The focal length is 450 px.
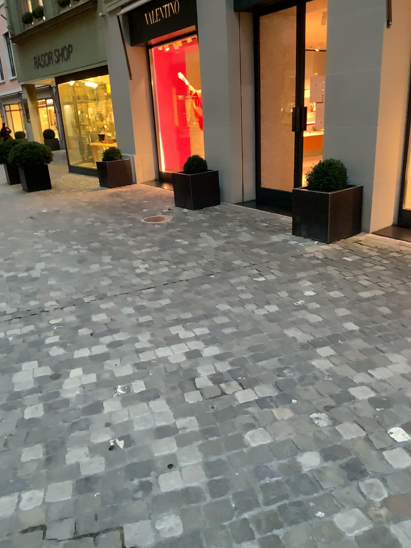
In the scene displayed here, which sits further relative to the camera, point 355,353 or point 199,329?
point 199,329

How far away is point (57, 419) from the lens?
6.94 feet

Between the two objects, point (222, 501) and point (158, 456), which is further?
point (158, 456)

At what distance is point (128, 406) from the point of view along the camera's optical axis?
2.18m

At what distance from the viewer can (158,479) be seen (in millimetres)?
1729

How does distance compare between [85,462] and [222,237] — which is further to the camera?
[222,237]

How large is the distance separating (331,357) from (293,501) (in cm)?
102

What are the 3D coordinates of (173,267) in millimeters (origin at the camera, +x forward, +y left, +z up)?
(4117, 283, 4)

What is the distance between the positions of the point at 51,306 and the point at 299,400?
84.0 inches

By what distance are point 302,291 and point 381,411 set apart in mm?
1475

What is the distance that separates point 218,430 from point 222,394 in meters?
0.28

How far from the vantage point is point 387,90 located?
436cm

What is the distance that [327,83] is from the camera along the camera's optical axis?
4.68m

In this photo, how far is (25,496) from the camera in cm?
169

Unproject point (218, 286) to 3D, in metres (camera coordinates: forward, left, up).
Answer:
(3.60, -0.11, -0.15)

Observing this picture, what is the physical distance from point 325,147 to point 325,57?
90 cm

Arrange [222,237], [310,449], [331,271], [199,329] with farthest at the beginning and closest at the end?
[222,237]
[331,271]
[199,329]
[310,449]

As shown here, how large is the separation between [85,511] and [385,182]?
4.12m

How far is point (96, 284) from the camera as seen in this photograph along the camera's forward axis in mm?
3840

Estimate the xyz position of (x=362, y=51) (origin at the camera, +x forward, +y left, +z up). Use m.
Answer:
(4.39, -1.52, 2.10)

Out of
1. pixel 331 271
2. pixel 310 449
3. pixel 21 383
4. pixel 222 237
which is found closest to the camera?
pixel 310 449

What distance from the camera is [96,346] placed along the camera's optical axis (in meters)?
2.78

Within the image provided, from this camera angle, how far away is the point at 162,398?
2.23 m
